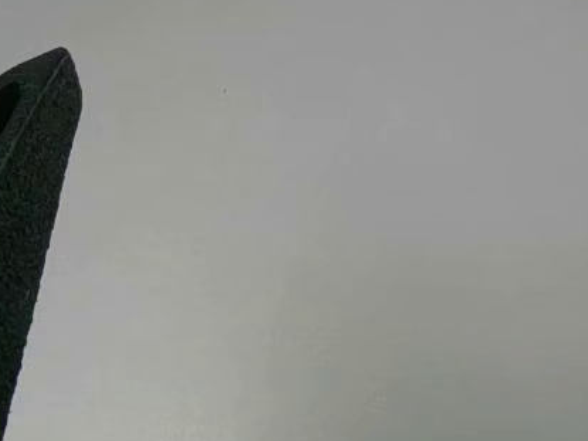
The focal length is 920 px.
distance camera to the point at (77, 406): 9.9in
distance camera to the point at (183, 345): 10.2in
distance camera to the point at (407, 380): 9.6in
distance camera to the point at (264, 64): 13.2in
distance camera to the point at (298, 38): 13.5in
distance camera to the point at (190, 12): 14.2in
